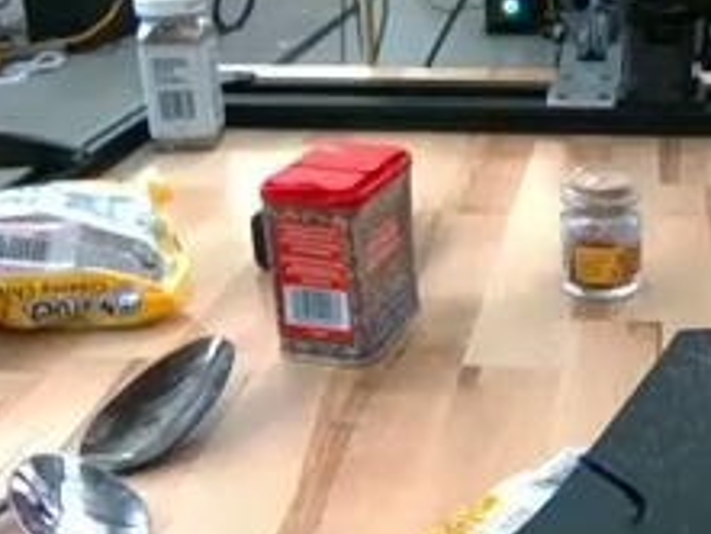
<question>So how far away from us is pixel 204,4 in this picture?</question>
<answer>74.5 centimetres</answer>
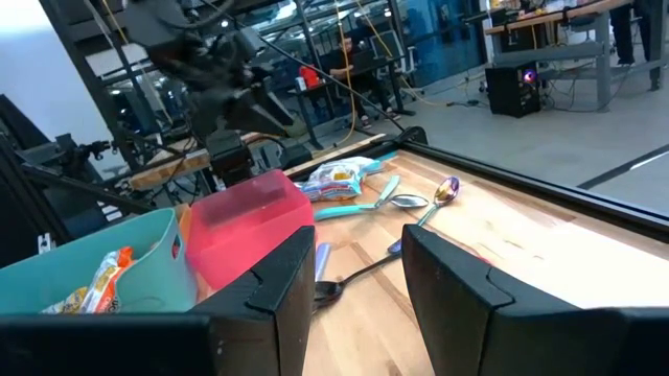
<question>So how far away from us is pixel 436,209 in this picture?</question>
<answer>49.5 centimetres</answer>
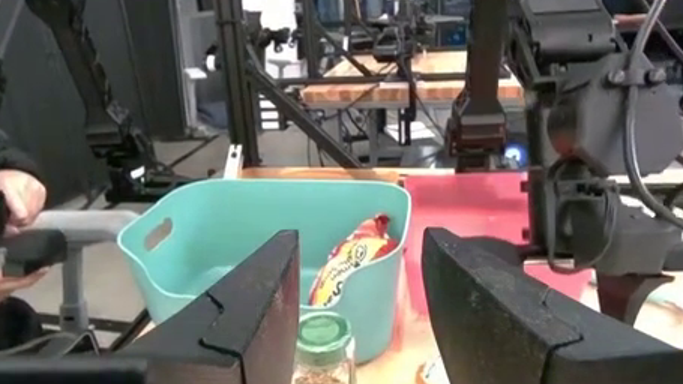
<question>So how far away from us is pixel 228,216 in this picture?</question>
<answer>59.9 centimetres</answer>
